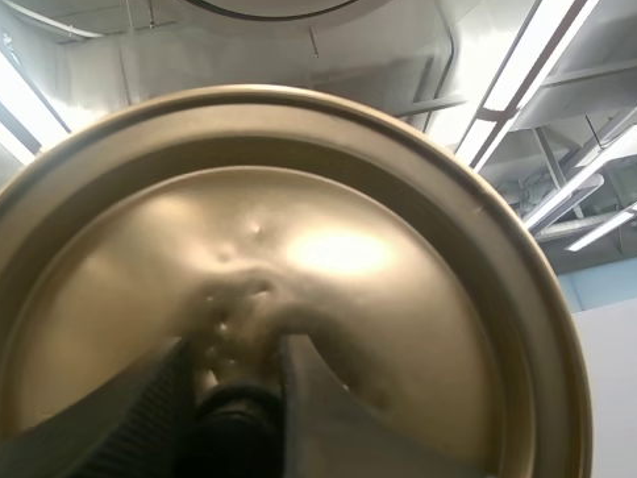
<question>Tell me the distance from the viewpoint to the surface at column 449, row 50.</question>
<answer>Close to 2.19 metres.</answer>
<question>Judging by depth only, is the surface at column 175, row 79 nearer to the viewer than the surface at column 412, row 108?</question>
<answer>yes</answer>
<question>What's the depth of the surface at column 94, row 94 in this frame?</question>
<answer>The surface at column 94, row 94 sits about 2.09 metres away.</answer>
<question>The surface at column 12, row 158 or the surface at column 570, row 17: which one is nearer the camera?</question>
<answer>The surface at column 570, row 17 is the nearer one.</answer>
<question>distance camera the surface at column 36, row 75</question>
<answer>Looks like 1.99 metres.</answer>
